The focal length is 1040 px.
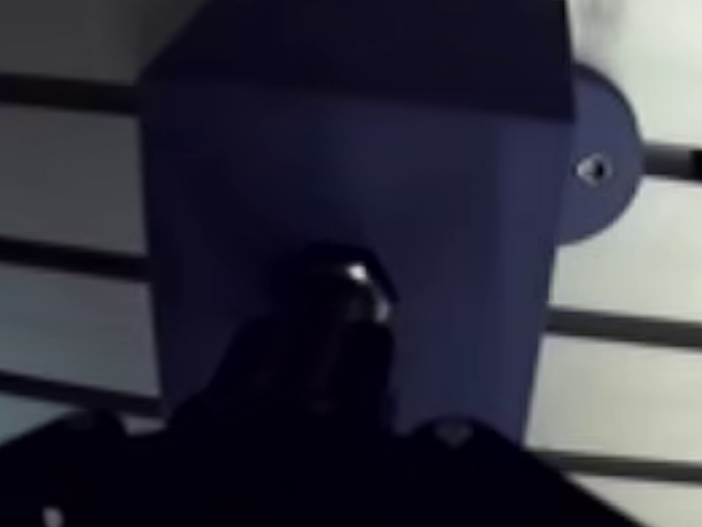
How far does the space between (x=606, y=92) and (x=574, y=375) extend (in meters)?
0.09

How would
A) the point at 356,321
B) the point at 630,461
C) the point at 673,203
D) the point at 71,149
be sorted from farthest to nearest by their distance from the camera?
the point at 630,461
the point at 71,149
the point at 673,203
the point at 356,321

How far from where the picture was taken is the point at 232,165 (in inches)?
6.96

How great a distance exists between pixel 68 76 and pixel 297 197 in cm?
10.2

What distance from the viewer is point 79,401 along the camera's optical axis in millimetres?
312

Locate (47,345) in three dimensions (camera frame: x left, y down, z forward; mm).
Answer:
(92, 25, 300)

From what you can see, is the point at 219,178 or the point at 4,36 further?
the point at 4,36

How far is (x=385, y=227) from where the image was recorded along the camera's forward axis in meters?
0.18

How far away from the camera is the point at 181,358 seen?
0.658 feet

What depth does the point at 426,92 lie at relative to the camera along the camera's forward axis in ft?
0.56

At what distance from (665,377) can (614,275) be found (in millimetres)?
37

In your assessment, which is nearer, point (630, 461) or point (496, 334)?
point (496, 334)

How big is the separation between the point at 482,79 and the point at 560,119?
0.02m

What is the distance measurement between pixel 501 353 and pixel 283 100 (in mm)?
61

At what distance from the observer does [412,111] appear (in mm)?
166

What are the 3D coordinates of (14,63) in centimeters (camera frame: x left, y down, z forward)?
(8.7, -5.0, 25.1)

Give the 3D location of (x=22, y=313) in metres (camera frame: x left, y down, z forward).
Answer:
(0.098, 0.015, 0.296)

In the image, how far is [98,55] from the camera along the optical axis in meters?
0.25

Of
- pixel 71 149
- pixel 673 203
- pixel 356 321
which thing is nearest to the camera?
pixel 356 321

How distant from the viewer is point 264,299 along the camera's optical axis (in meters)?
0.19

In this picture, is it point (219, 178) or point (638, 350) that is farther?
point (638, 350)

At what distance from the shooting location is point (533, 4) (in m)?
0.21
